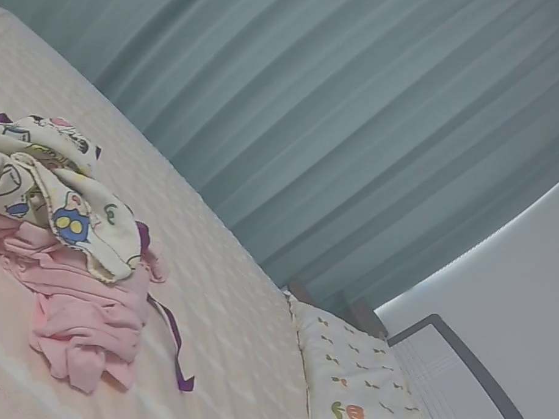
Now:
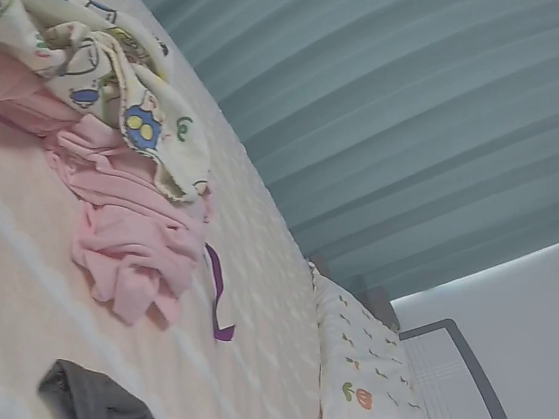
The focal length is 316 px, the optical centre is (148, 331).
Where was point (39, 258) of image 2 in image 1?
[1, 351]
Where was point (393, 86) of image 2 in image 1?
[330, 106]
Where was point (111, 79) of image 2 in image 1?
[36, 191]
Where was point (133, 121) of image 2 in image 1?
[62, 221]
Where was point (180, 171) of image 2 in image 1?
[113, 253]
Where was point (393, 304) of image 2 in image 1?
[378, 312]
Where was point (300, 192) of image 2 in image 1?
[265, 226]
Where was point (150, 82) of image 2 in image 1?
[73, 181]
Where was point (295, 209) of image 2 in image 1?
[264, 242]
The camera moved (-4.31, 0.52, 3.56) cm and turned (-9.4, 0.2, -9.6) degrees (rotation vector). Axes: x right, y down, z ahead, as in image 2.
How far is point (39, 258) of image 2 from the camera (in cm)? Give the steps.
Match in image 1: (1, 351)
Lens distortion: too large to triangulate
Depth ≈ 19.4 cm
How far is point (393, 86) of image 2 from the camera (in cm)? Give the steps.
Match in image 1: (330, 106)
Lens distortion: too large to triangulate
Depth ≈ 80.8 cm
